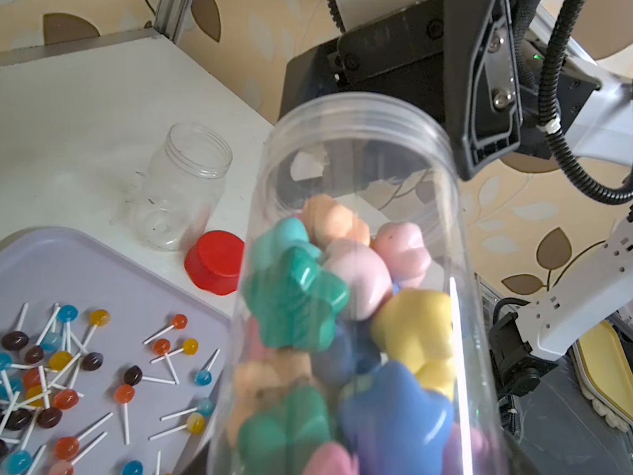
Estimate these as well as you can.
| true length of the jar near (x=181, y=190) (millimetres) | 138 |
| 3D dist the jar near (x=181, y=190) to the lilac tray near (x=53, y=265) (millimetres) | 129 |
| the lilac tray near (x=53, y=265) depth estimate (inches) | 13.4 |
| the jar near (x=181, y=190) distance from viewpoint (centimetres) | 36.6 |
